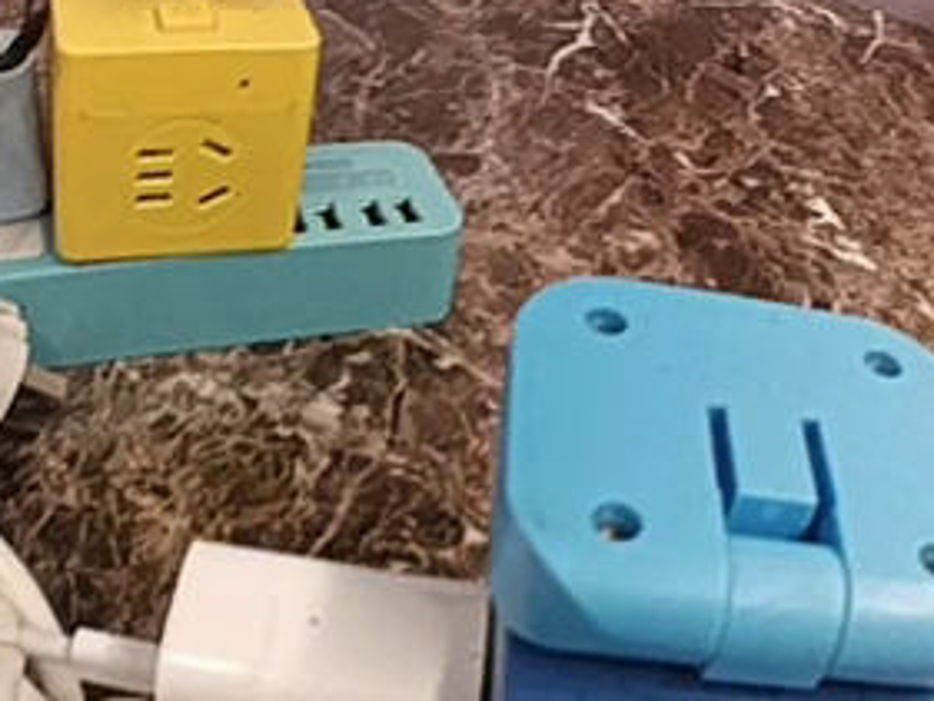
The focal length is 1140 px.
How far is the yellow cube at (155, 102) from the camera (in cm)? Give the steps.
Physical span ≈ 5.9 cm
Opposite edges: (51, 102), (314, 102)
Span in pixels = 314 - 51 = 263 px
Distance from the camera = focal length * physical span / span in pixels = 1140 * 5.9 / 263 = 25.6 cm
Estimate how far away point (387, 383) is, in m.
0.296
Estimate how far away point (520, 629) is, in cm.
12.7
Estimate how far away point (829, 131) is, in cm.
43.8
